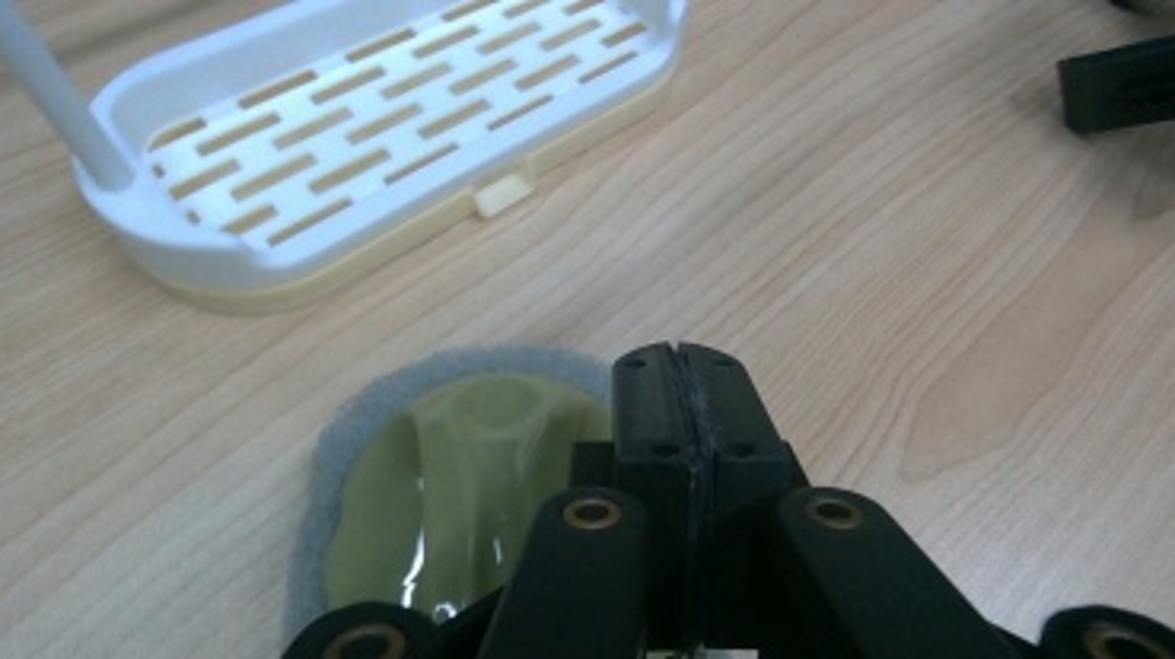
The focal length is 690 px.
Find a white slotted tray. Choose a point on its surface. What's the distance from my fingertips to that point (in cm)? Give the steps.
Where the fingertips would meet: at (670, 394), depth ≈ 11.2 cm
White slotted tray: at (358, 119), depth ≈ 18.4 cm
Forward = object depth − fingertip depth = 18.4 − 11.2 = 7.2 cm
Right of the fingertips ≈ -7.7 cm
Down from the fingertips ≈ -7.2 cm
Distance = √(forward² + right² + down²) = √(7.2² + (-7.7)² + (-7.2)²) = 12.8 cm
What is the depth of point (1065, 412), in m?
0.178
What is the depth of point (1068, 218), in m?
0.209
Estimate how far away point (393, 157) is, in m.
0.179
